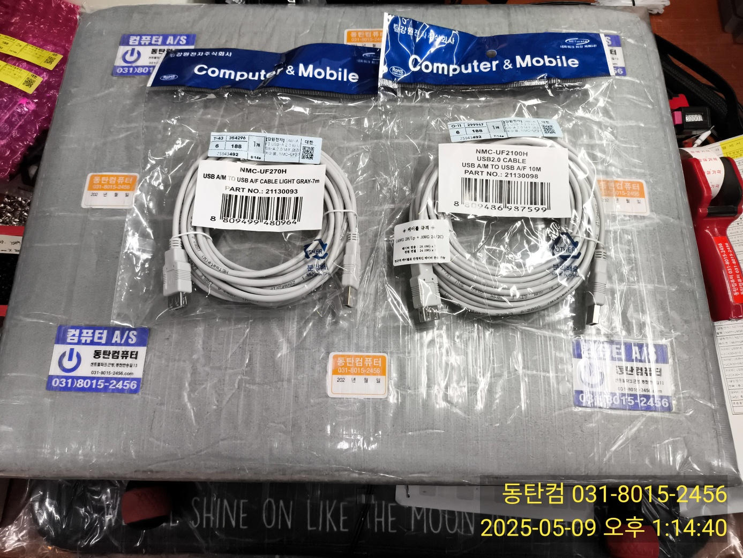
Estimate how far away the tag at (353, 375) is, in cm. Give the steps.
Endpoints: (327, 375), (387, 375)
Real span ≈ 4.1 cm
Span in the image = 387 - 327 = 60 px
Focal length ≈ 540 px
Distance = focal length × real span / span in the image = 540 × 4.1 / 60 = 36.9 cm
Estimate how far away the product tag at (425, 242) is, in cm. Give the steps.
Endpoints: (393, 244), (449, 244)
Real span ≈ 4.0 cm
Span in the image = 449 - 393 = 56 px
Distance = focal length × real span / span in the image = 540 × 4.0 / 56 = 38.6 cm
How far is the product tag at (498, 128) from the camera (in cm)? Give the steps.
Endpoints: (449, 131), (559, 125)
Real span ≈ 8.5 cm
Span in the image = √((559 - 449)² + (131 - 125)²) = 110 px
Distance = focal length × real span / span in the image = 540 × 8.5 / 110 = 41.7 cm
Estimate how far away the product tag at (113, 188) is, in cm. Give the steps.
Endpoints: (84, 190), (135, 191)
Real span ≈ 4.0 cm
Span in the image = √((135 - 84)² + (191 - 190)²) = 51 px
Distance = focal length × real span / span in the image = 540 × 4.0 / 51 = 42.4 cm
